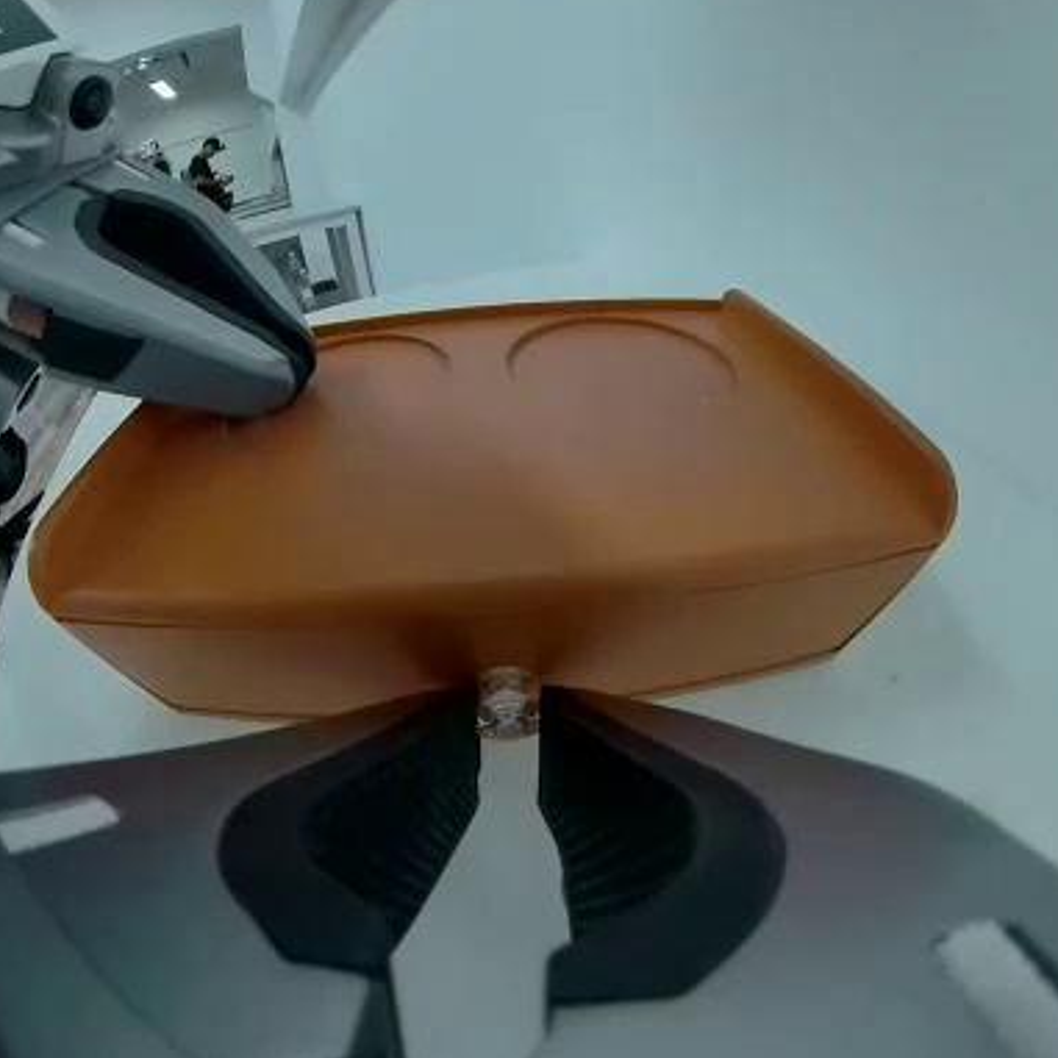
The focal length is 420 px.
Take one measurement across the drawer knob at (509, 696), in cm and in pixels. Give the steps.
Real size ≈ 1.6 cm
Edge pixels: (509, 667), (509, 740)
Size in pixels = 740 − 667 = 73 px
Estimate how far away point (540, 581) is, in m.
0.07
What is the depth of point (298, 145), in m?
2.08
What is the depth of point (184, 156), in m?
2.48
